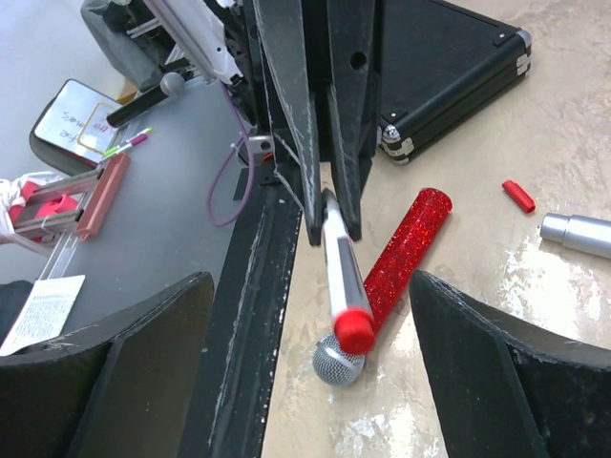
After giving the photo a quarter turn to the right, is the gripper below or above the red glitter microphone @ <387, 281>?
above
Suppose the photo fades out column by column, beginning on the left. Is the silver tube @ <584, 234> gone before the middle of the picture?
no
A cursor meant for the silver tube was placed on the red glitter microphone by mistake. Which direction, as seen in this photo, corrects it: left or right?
right
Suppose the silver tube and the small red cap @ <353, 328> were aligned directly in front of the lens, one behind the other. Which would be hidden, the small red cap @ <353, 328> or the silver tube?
the silver tube
